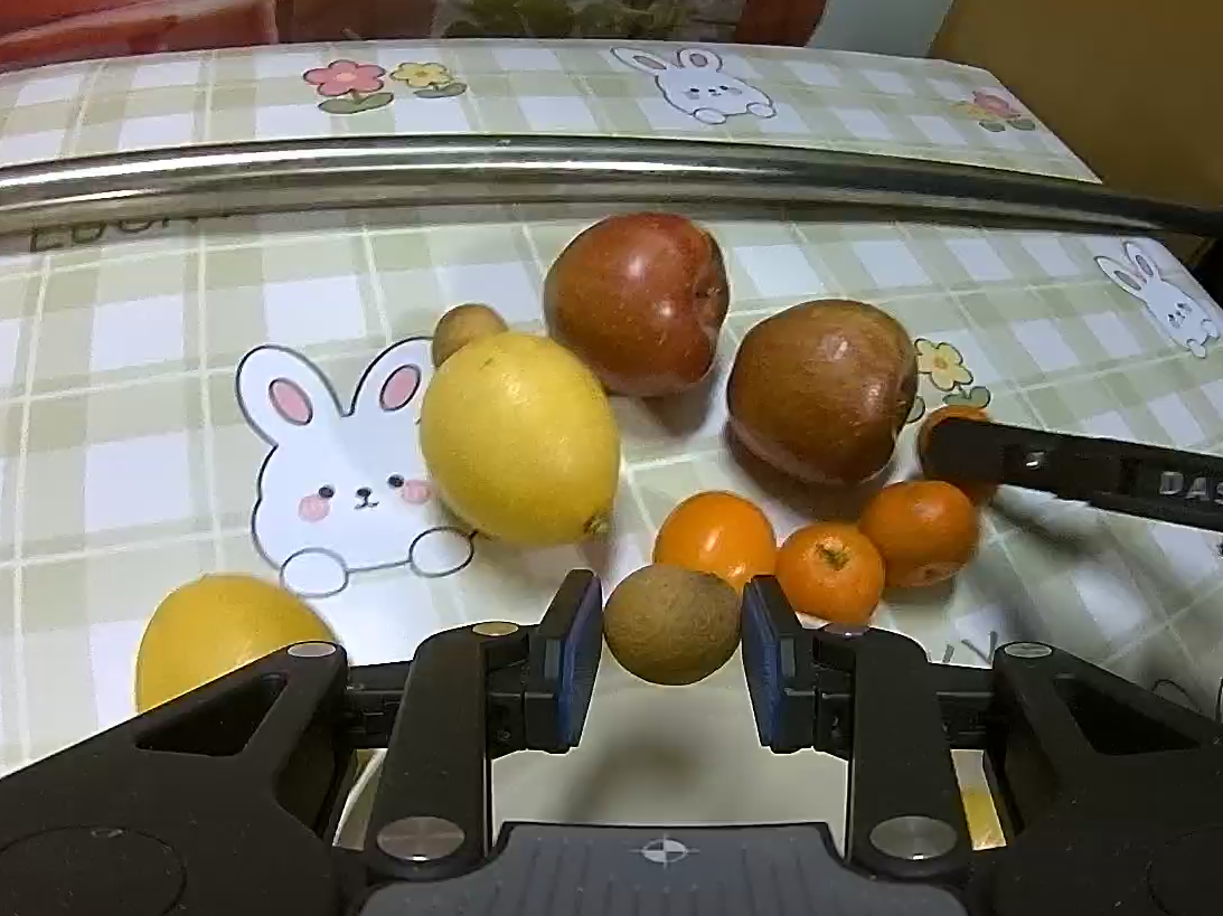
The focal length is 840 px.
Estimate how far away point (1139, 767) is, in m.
0.061
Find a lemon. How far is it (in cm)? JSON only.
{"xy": [516, 423], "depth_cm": 20.6}
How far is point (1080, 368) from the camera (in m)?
0.386
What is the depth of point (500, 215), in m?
0.331
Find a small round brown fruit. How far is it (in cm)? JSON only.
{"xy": [671, 620], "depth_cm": 14.2}
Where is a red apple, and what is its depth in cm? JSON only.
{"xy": [634, 292], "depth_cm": 24.9}
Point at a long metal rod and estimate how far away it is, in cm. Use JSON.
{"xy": [404, 171], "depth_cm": 30.0}
